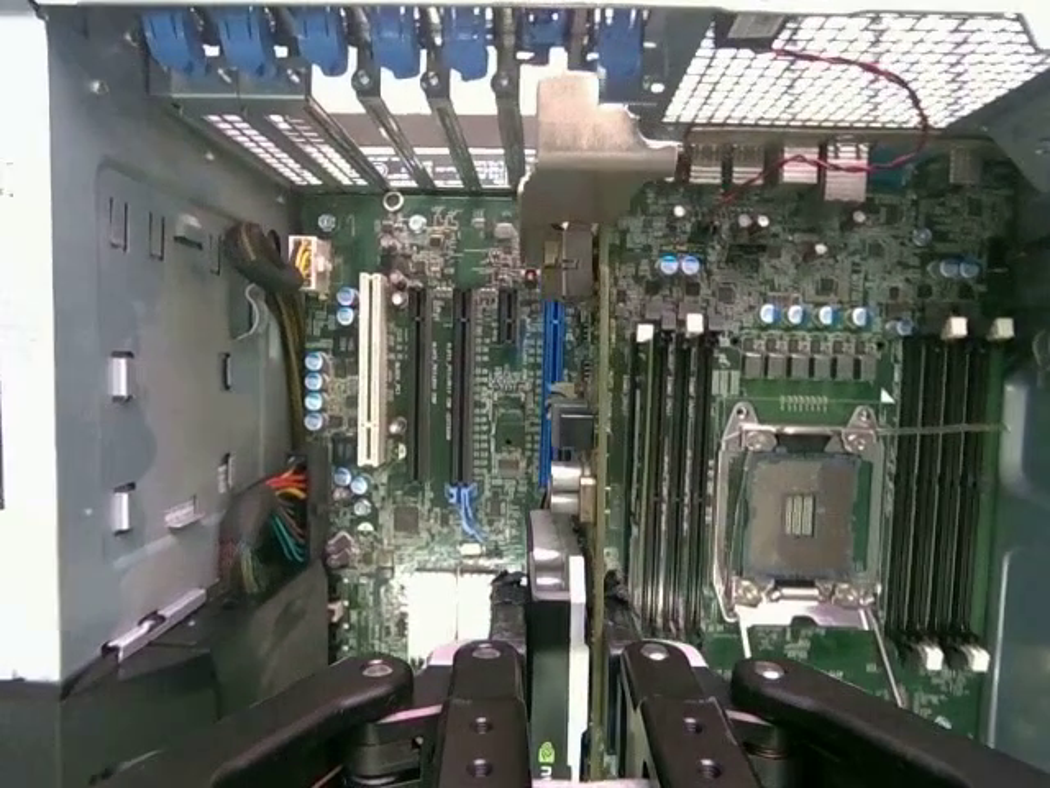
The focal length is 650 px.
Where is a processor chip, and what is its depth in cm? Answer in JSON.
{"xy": [799, 493], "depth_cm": 29.7}
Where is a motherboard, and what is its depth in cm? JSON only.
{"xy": [799, 345], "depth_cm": 29.3}
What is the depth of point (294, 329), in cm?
29.4
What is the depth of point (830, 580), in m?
0.30
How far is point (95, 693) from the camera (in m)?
0.17
